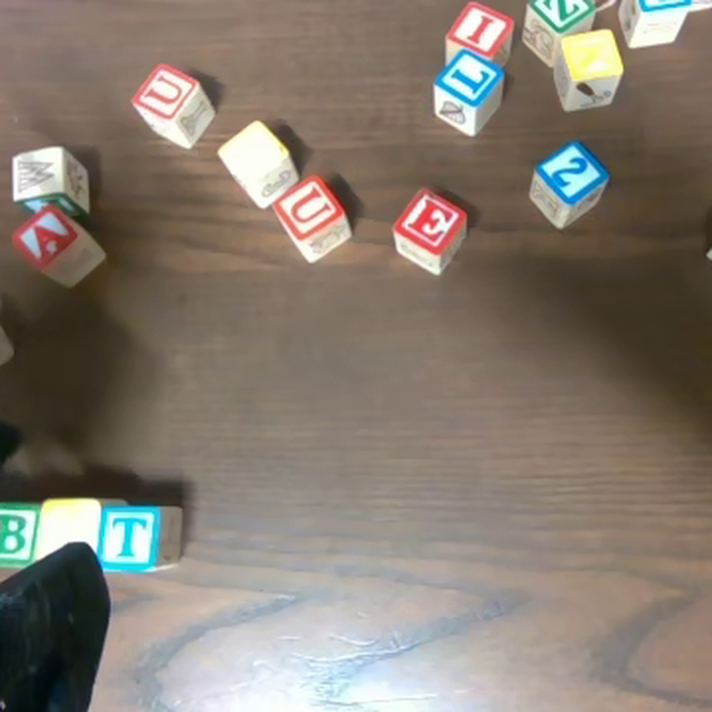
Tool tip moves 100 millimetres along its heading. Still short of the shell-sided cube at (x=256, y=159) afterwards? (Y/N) Y.
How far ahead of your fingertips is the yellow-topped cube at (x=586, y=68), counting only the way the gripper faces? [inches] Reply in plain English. Along where the gripper points, the separation between its tips and the yellow-topped cube at (x=586, y=68) is 12.8 inches.
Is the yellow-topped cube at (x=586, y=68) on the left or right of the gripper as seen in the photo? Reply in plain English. To grasp the yellow-topped cube at (x=586, y=68), the jaws have to slide right.
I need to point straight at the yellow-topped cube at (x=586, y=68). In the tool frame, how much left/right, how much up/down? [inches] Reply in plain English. The sideways and vertical offset from the gripper's axis to the yellow-topped cube at (x=586, y=68) is 3.7 inches right and 2.7 inches up.
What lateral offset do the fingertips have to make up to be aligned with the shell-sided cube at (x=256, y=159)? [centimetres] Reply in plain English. To line the gripper up with the shell-sided cube at (x=256, y=159), it needs to move 9.1 centimetres left.
